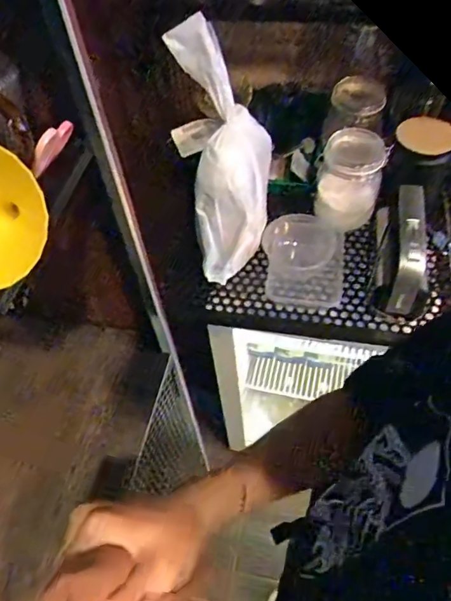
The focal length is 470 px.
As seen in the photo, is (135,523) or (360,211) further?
(360,211)

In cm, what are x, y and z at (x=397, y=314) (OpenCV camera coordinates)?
(27.1, 2.2, 74.6)

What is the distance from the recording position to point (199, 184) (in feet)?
2.343

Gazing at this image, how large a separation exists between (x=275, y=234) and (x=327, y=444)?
0.395 m

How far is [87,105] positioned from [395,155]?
20.35 inches

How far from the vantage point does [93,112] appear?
468 millimetres

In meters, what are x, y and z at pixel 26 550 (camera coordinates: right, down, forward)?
(-0.297, 0.373, 0.706)

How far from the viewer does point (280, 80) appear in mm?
1075

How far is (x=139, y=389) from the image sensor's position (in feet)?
2.596

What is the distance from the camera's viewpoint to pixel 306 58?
3.233ft

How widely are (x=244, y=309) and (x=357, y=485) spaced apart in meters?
0.407

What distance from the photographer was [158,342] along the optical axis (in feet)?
2.548

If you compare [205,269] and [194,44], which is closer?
[194,44]

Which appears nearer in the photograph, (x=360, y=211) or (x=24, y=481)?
(x=24, y=481)

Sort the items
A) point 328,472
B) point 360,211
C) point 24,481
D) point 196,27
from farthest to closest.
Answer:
point 360,211
point 24,481
point 196,27
point 328,472

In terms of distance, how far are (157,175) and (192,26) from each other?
291mm

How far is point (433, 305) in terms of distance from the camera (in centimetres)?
78.8

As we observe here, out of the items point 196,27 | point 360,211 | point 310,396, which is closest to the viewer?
point 196,27

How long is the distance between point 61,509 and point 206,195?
533 mm

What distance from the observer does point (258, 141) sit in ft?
2.551

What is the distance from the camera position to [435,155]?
0.786 metres

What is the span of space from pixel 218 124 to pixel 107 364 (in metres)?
0.417

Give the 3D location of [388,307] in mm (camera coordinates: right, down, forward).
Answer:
(253, 10, 736)
